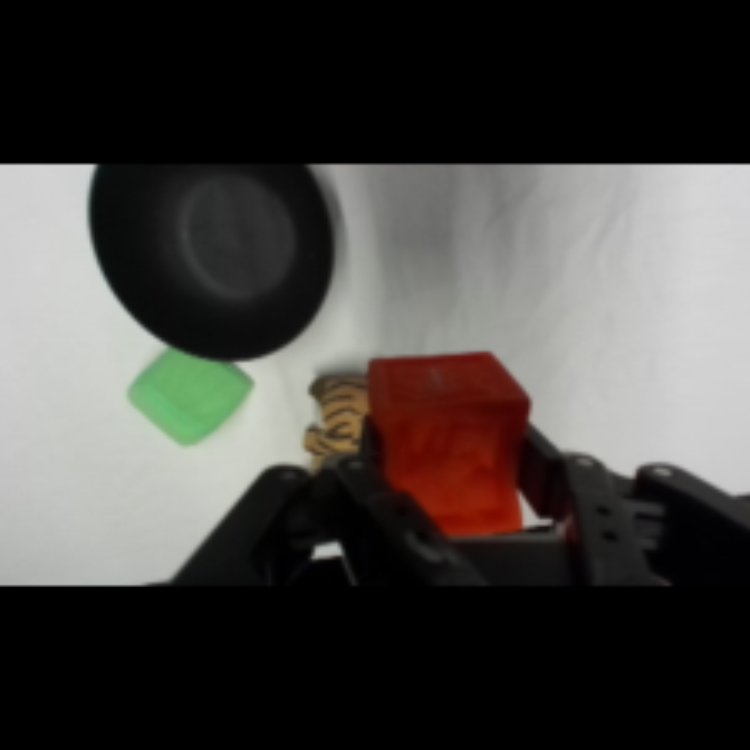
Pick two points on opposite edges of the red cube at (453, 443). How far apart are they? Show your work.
Real size ≈ 4.8 cm
Edges: (380, 443), (520, 443)
Size in pixels = 520 - 380 = 140 px
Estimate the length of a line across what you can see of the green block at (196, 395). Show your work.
Real size ≈ 7.9 cm
Edges: (158, 357), (222, 421)
Size in pixels = √((222 - 158)² + (421 - 357)²) = 91 px
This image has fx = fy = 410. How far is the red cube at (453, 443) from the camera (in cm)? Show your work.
Distance from the camera = focal length · real size / size in pixels = 410 · 4.8 / 140 = 14.1 cm
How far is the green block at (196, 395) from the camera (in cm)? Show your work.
Distance from the camera = focal length · real size / size in pixels = 410 · 7.9 / 91 = 35.6 cm
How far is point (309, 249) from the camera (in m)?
0.33
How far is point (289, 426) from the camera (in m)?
0.41
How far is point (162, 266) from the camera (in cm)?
33.7
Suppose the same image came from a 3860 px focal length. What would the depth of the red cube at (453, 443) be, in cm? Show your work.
Distance from the camera = focal length · real size / size in pixels = 3860 · 4.8 / 140 = 132.3 cm
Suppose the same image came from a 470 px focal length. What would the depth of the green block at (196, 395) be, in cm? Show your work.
Distance from the camera = focal length · real size / size in pixels = 470 · 7.9 / 91 = 40.8 cm
